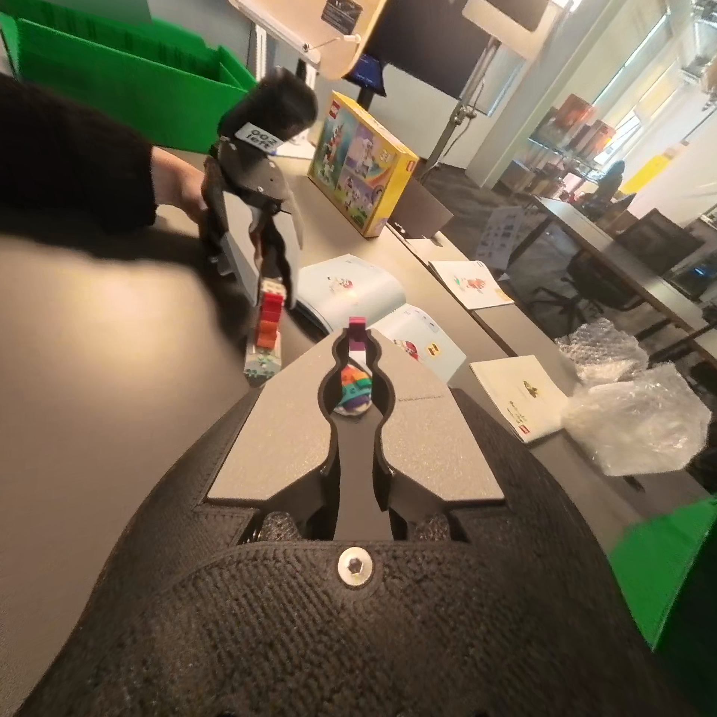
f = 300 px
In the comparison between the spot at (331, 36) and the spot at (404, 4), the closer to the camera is the spot at (331, 36).
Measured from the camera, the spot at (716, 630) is 31.7cm away.
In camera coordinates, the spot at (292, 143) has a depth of 65.8cm.
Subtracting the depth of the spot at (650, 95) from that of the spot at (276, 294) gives -422.6cm.
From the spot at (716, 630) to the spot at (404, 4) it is 220.1cm.
